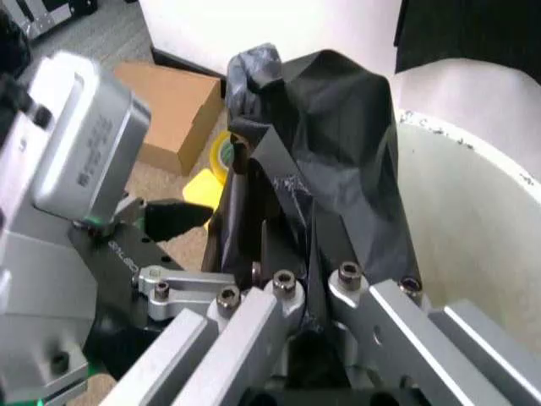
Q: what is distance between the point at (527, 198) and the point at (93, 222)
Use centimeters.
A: They're about 29.7 cm apart.
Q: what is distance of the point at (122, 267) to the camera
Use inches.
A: 4.5 in, roughly.
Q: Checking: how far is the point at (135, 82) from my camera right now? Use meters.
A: That's 0.697 m.
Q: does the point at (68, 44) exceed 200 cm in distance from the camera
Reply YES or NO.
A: NO.
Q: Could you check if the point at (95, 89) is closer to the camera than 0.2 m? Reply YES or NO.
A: YES.
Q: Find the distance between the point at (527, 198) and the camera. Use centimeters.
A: The point at (527, 198) sits about 21.6 cm away.
